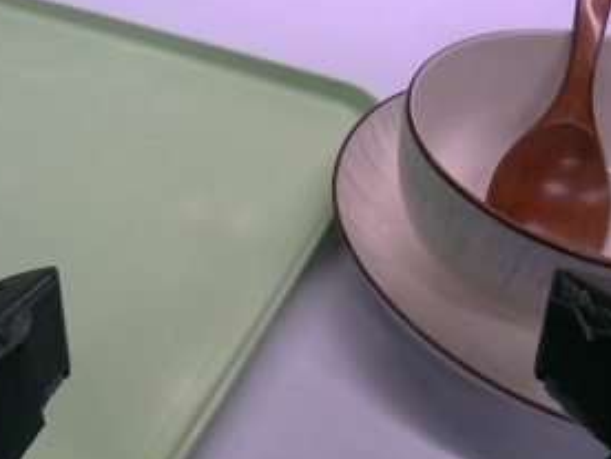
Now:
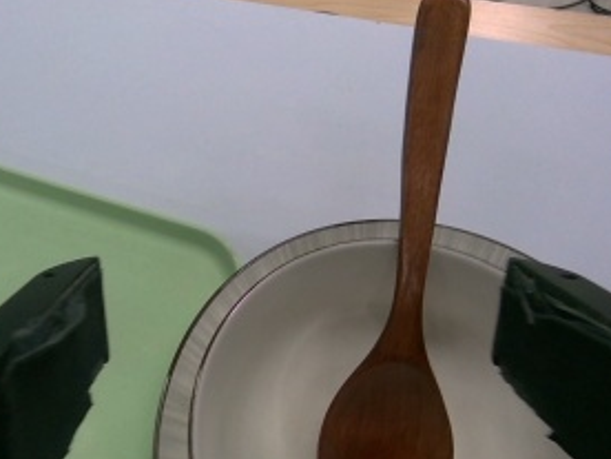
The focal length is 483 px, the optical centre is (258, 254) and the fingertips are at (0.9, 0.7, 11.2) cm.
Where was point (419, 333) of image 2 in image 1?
[593, 101]
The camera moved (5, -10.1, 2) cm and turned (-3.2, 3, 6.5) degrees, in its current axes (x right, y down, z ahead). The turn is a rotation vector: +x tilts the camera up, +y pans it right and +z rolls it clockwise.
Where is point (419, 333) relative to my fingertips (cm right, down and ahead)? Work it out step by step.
Match in image 1: (593, 101)
Lens distortion: small
Without the rotation = (593, 101) rotated by (3.2, -3, -6.5) degrees = (543, 41)
Parallax in y = 41 - 333 = -292 px
Pixels from centre = 41 - 254 = -213 px
Depth = (focal length * move down - pixels from centre * move ahead) / parallax = (483 * (-10.1) - (-213) * 2) / (-292) = (-4878.3 - (-426)) / (-292) = -4452.3 / (-292) = 15.2 cm
Right of the camera = (x - centre x) * depth / focal length = (419 - 258) * 15.2 / 483 = 5.1 cm
Down from the camera = (y - centre y) * depth / focal length = (333 - 254) * 15.2 / 483 = 2.5 cm
From the fingertips = (right, down, depth) - fingertips = (5.1, 2.5, 15.2) - (0.9, 0.7, 11.2) = (4.2, 1.8, 4.0) cm
If I closed now, would that point be between the fingertips? no
